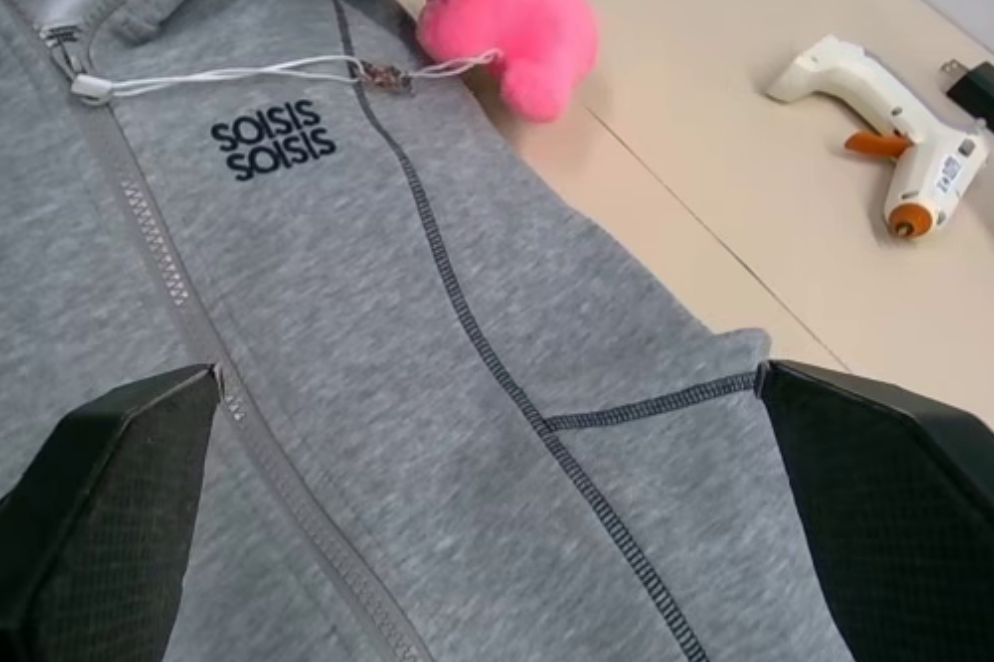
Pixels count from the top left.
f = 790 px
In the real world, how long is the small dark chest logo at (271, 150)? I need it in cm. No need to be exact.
It measures roughly 4 centimetres.
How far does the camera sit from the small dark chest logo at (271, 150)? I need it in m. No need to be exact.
Roughly 0.29 metres from the viewpoint.
